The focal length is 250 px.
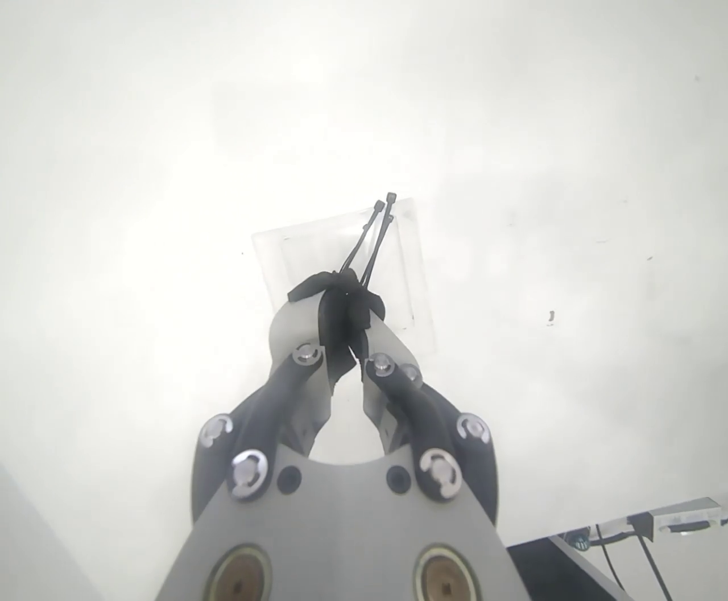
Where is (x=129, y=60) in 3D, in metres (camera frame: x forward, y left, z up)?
(0.163, 0.142, 0.154)

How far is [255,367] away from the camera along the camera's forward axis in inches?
8.10

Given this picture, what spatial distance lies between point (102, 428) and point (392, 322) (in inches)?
10.35

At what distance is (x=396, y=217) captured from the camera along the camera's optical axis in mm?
181

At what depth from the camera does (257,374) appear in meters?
0.207

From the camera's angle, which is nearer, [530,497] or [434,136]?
[434,136]

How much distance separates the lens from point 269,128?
171mm

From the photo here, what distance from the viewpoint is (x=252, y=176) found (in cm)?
17.7

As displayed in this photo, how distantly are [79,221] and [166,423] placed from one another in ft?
0.558

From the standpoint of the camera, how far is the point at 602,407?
0.210 meters

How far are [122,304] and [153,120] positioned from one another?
0.134 meters

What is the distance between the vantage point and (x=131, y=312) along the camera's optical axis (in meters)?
0.197

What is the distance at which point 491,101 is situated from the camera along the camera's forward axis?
6.54 inches

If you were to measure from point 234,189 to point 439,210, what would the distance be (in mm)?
146

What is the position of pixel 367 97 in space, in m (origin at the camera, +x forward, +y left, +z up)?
(0.167, -0.011, 0.132)

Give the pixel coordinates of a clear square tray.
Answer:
(417, 274)

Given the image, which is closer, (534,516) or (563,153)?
(563,153)
